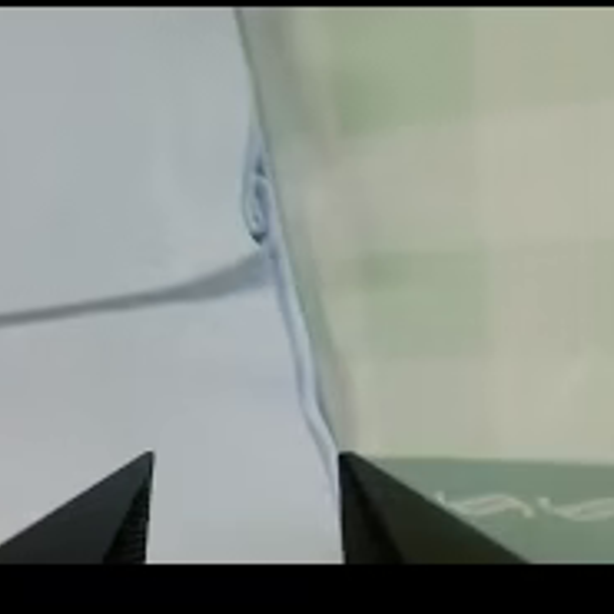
Next, the distance between the spot at (x=496, y=376) and the spot at (x=413, y=210).
A) 0.064 metres B) 0.195 metres C) 0.111 metres D) 0.340 metres
Answer:
A)
At what distance from the camera does the spot at (x=64, y=91) appear?
A) 0.590 metres B) 0.179 metres C) 0.266 metres D) 0.396 metres
Answer:
C)
From where this photo was taken, how far away is the spot at (x=496, y=376)?
A) 0.709 metres B) 0.432 metres C) 0.263 metres D) 0.160 metres
Answer:
C)
How far is the spot at (x=170, y=64) from where the picture was taken?
A) 0.088 metres B) 0.250 metres C) 0.419 metres D) 0.148 metres
Answer:
B)
Tell me the distance between the camera and the spot at (x=200, y=38).
A) 0.242 metres B) 0.158 metres
Answer:
A)
What depth would a depth sensor at the camera report for the spot at (x=333, y=403)?
A) 0.633 metres B) 0.289 metres
Answer:
B)
is the spot at (x=413, y=210) closer than 0.5 metres to the camera
A) No B) Yes
Answer:
B)
